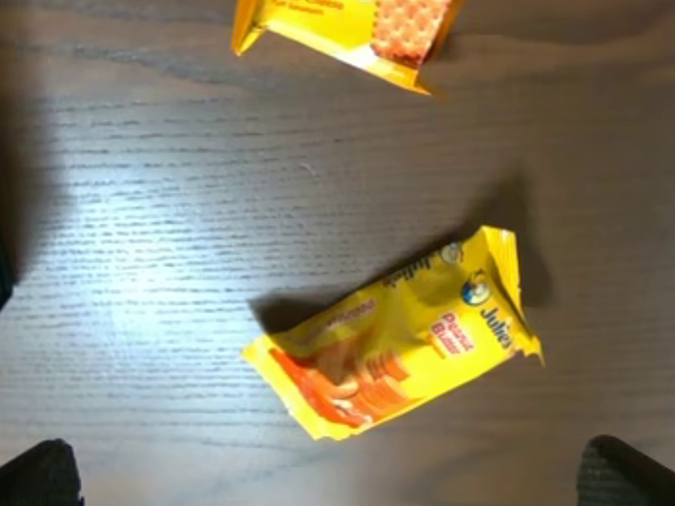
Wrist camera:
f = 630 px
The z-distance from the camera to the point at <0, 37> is 0.211 metres.
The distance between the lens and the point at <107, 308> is 0.265 metres.
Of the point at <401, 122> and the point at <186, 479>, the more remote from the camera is the point at <186, 479>.
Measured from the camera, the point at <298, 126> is 0.231 metres away.
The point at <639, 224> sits 0.256 metres from the camera.
